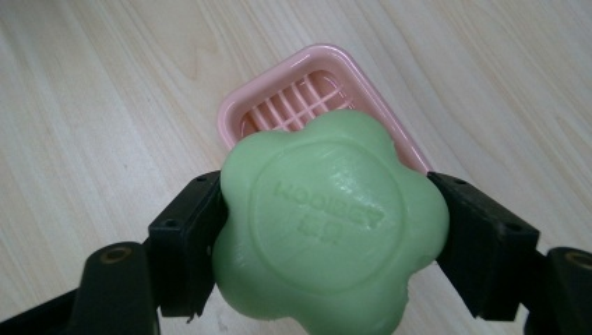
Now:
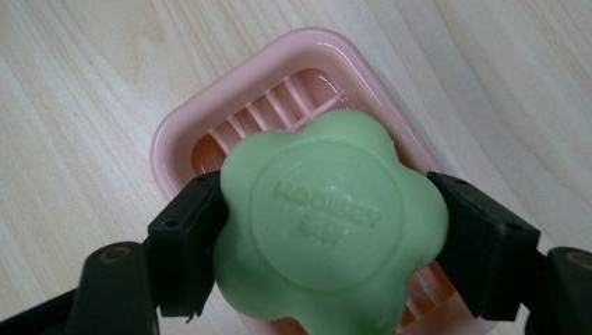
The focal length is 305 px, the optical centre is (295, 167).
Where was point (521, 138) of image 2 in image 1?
[460, 123]
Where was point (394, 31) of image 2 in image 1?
[374, 51]
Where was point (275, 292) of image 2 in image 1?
moved
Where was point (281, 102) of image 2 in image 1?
[301, 90]
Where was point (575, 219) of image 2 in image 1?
[497, 177]
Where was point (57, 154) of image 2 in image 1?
[134, 128]
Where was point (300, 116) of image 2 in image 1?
[313, 101]
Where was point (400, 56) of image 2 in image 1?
[378, 67]
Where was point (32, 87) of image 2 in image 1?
[119, 81]
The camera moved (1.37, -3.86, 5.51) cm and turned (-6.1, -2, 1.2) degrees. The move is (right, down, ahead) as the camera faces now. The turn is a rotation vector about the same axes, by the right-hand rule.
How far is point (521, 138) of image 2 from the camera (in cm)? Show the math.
Same point in image 1: (460, 123)
Lens distortion: small
With the camera's turn undone = (460, 123) rotated by (6.1, 2, -1.2) degrees = (477, 84)
Shift in y = 84 - 138 = -54 px
Pixels from centre = 84 - 167 = -83 px
Depth = (focal length * move down - pixels from centre * move ahead) / shift = (305 * (-3.86) - (-83) * 5.51) / (-54) = (-1177.3 - (-457.33)) / (-54) = -719.97 / (-54) = 13.3 cm
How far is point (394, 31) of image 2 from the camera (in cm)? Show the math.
Same point in image 1: (374, 51)
Lens distortion: small
With the camera's turn undone = (374, 51) rotated by (6.1, 2, -1.2) degrees = (387, 9)
Shift in y = 9 - 31 = -22 px
Pixels from centre = 9 - 167 = -158 px
Depth = (focal length * move down - pixels from centre * move ahead) / shift = (305 * (-3.86) - (-158) * 5.51) / (-22) = (-1177.3 - (-870.58)) / (-22) = -306.72 / (-22) = 13.9 cm
